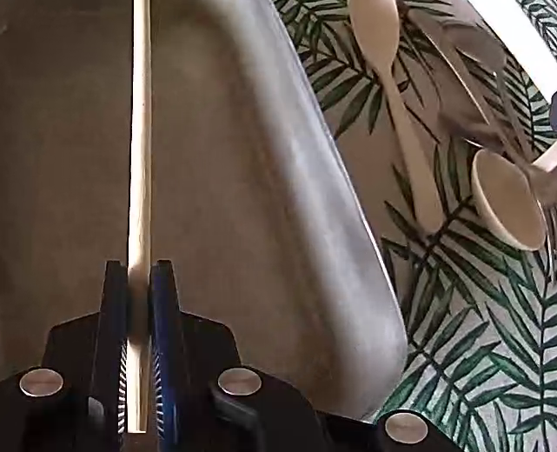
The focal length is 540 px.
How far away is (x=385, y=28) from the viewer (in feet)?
0.911

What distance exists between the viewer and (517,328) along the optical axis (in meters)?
0.235

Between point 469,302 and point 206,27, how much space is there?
0.592ft

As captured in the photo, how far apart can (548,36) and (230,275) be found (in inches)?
12.34

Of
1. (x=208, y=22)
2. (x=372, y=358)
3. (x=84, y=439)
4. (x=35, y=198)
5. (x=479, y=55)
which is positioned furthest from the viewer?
(x=479, y=55)

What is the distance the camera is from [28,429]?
69 millimetres

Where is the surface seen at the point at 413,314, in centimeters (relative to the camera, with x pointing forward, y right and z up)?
(22.1, 5.8, -3.8)

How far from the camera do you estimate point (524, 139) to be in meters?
0.283

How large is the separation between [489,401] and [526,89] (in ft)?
0.648

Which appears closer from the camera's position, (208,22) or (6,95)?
(6,95)

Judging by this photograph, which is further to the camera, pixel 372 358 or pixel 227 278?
pixel 227 278

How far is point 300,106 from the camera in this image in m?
0.187

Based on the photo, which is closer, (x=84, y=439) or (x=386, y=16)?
(x=84, y=439)

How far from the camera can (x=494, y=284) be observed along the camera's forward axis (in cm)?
24.0

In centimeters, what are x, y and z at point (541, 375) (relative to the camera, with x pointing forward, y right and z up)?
(22.8, 12.9, -7.4)

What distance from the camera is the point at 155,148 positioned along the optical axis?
0.705 feet

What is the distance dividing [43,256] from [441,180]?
7.30 inches

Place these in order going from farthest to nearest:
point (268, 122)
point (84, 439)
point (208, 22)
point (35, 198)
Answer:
point (208, 22)
point (268, 122)
point (35, 198)
point (84, 439)

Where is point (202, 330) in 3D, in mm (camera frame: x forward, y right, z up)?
(99, -14, -20)

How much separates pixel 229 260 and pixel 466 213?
0.400ft

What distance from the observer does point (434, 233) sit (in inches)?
9.31

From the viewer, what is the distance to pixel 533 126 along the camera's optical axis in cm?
29.9

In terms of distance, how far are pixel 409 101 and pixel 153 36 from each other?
137 millimetres
